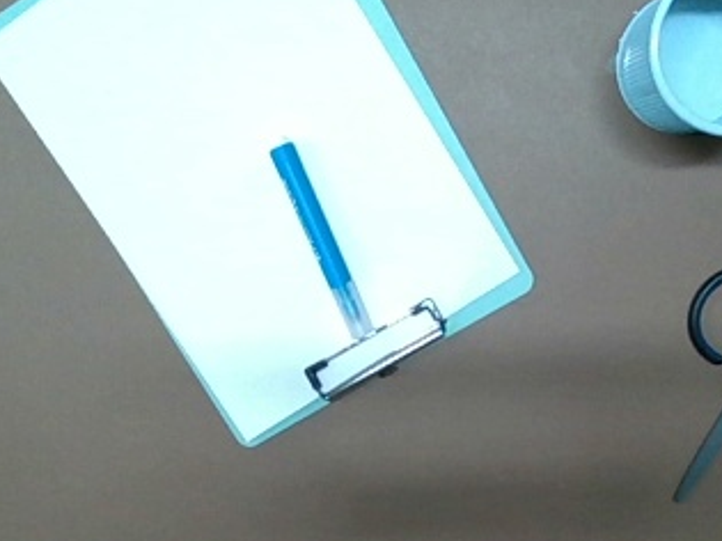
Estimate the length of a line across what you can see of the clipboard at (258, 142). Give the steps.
Real size ≈ 22.2 cm
Opposite edges: (105, 231), (411, 55)
Size in the image = √((411 - 105)² + (231 - 55)²) = 353 px
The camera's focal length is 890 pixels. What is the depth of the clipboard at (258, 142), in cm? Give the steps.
Depth = focal length × real size / size in the image = 890 × 22.2 / 353 = 56.0 cm
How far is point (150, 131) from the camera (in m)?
0.552
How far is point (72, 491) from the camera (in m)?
0.609
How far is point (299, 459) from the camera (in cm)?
59.8
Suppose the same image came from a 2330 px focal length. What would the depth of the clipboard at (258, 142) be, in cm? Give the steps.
Depth = focal length × real size / size in the image = 2330 × 22.2 / 353 = 146.5 cm
